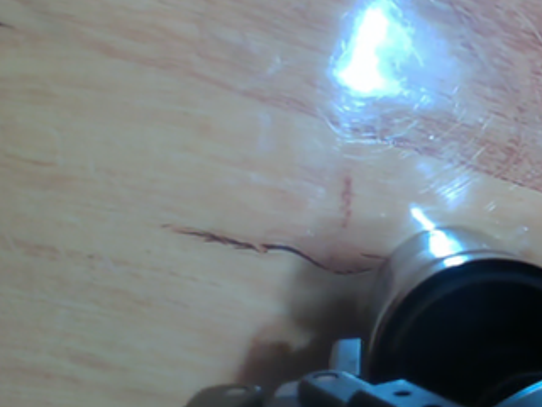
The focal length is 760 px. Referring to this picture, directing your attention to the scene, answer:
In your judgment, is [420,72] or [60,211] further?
[60,211]

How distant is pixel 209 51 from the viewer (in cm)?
30.8

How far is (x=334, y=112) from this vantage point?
304 millimetres

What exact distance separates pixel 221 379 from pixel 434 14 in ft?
0.554

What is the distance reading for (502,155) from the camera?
0.972 ft

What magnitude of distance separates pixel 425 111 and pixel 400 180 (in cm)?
3.0

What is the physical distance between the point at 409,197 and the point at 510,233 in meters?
0.043

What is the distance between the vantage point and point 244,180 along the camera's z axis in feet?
1.016

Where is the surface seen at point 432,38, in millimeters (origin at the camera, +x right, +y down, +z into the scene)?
(64, -66, 297)

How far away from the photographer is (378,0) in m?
0.299

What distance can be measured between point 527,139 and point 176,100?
0.462 feet

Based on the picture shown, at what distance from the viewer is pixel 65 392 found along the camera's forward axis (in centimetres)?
32.3

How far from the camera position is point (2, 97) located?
1.047 feet

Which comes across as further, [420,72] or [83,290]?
[83,290]

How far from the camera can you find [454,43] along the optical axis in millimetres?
296

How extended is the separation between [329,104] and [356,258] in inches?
2.47

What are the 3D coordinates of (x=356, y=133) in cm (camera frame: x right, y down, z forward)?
(3.4, -2.8, 30.3)

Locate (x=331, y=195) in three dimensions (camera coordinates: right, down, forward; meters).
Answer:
(0.024, -0.003, 0.306)

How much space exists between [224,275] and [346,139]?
0.073m

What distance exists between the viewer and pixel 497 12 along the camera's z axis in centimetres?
29.3
